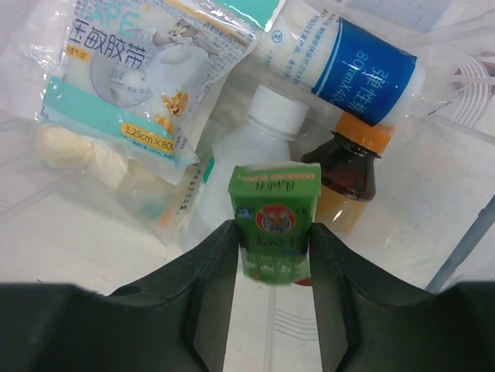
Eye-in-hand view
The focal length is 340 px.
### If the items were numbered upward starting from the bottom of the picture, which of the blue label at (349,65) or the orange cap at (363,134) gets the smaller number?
the orange cap

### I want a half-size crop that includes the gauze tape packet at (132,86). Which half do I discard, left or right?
right

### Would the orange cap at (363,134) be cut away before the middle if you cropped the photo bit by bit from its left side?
no

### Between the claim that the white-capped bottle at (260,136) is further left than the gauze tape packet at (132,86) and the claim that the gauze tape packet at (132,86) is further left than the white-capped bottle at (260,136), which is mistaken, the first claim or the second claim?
the first claim

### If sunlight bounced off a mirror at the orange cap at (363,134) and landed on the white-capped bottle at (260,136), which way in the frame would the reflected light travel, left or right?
left

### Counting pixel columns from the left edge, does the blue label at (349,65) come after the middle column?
yes

